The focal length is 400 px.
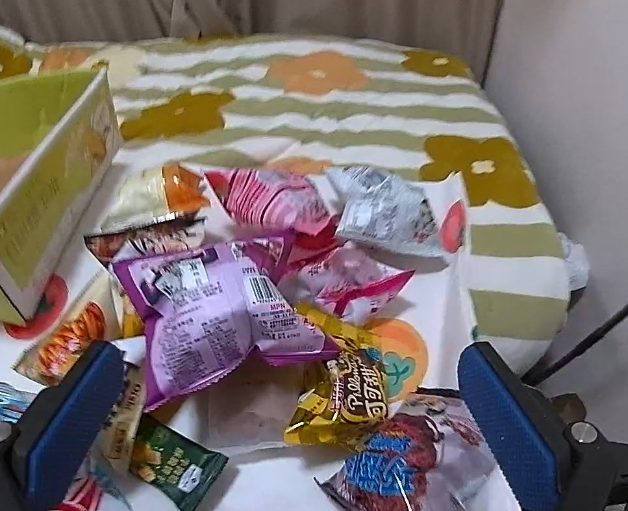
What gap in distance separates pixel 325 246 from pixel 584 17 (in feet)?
2.848

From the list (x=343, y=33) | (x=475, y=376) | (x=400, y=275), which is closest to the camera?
(x=475, y=376)

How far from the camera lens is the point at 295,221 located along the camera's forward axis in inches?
11.79

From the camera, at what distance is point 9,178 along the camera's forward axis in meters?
0.415

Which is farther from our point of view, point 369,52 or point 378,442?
point 369,52

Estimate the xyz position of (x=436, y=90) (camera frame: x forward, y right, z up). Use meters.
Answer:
(0.940, 0.325, 0.423)

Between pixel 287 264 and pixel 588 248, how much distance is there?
0.720 m

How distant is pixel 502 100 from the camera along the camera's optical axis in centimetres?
109.8

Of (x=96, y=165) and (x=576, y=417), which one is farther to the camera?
(x=576, y=417)

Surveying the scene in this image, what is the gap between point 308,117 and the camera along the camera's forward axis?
84.0cm

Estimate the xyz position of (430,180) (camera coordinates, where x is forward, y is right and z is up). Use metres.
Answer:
(0.702, 0.214, 0.135)

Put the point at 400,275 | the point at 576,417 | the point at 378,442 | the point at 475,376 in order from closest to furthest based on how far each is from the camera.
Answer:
the point at 475,376 → the point at 378,442 → the point at 400,275 → the point at 576,417

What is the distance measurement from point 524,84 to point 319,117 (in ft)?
2.100

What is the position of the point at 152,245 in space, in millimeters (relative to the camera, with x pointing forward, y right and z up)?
(281, -120, 7)

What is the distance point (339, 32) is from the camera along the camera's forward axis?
4.037ft

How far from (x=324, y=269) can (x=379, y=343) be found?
0.248 feet

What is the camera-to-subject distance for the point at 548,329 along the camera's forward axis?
560 millimetres

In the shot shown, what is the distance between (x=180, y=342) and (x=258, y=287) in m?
0.053

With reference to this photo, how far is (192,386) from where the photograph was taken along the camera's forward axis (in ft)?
0.668

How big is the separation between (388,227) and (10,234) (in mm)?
314

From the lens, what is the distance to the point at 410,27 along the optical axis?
1.218 m

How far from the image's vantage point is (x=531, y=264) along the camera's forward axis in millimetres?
577

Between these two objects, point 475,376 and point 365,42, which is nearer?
point 475,376
